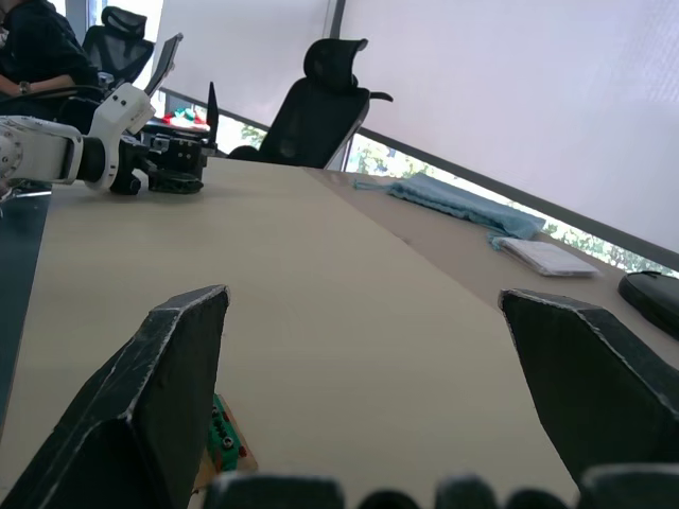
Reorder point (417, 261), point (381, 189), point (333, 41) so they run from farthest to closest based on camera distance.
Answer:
point (333, 41)
point (381, 189)
point (417, 261)

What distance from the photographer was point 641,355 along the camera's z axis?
0.07m

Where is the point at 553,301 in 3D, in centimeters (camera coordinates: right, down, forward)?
(4.2, 1.0, 8.3)

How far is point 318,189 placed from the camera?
0.72 m

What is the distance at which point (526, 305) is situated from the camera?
9.1 centimetres

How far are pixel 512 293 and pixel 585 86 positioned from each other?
1.03 meters

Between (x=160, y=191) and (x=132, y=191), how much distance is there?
39 millimetres

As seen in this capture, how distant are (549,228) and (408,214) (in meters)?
0.44

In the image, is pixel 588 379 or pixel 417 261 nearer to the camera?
pixel 588 379

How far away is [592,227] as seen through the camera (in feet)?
2.84

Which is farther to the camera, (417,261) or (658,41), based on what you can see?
(658,41)

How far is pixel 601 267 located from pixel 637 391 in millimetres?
704

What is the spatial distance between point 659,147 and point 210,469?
0.95 meters

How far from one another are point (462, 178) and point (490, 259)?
0.63 meters

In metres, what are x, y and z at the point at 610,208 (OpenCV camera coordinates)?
(0.547, -0.088, 0.848)

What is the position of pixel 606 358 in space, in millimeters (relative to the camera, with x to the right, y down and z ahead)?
(43, 18, 68)

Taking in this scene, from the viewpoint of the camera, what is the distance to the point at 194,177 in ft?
1.73

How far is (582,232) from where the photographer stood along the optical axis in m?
0.89

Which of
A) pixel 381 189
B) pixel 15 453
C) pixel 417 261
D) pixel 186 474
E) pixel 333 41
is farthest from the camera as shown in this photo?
pixel 333 41

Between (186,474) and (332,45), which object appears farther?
(332,45)

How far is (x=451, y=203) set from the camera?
2.476ft

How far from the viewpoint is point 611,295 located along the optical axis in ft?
1.81

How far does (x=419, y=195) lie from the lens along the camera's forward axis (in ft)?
2.54
